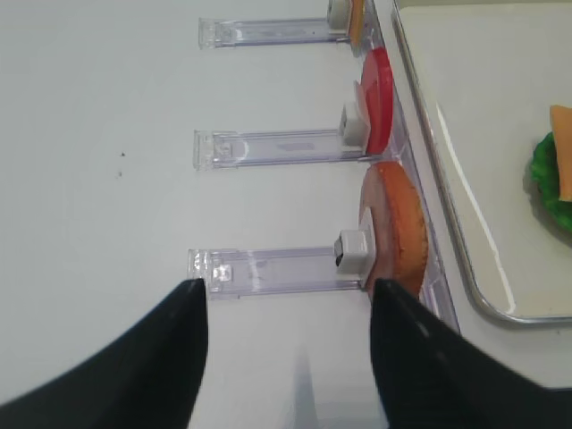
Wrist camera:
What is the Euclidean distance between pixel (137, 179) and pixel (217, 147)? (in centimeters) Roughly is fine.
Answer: 7 centimeters
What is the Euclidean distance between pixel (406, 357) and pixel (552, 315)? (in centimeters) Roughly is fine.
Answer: 28 centimeters
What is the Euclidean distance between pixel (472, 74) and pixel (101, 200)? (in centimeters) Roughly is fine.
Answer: 36 centimeters
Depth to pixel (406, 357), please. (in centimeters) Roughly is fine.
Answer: 9 centimeters
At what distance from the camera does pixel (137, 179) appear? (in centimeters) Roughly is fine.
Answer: 37 centimeters
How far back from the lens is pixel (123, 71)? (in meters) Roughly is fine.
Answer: 0.43 meters
